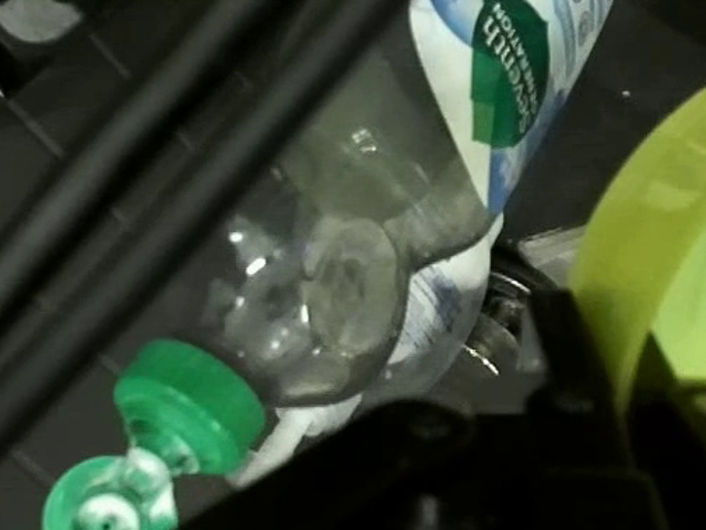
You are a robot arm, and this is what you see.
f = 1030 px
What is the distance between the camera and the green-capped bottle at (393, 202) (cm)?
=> 25.1 centimeters from the camera.
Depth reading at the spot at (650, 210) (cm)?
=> About 15.6 centimeters.
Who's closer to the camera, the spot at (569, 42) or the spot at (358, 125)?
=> It's the spot at (358, 125).
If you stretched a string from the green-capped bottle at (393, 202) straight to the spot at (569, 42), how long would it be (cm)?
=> Roughly 9.9 centimeters in a straight line.
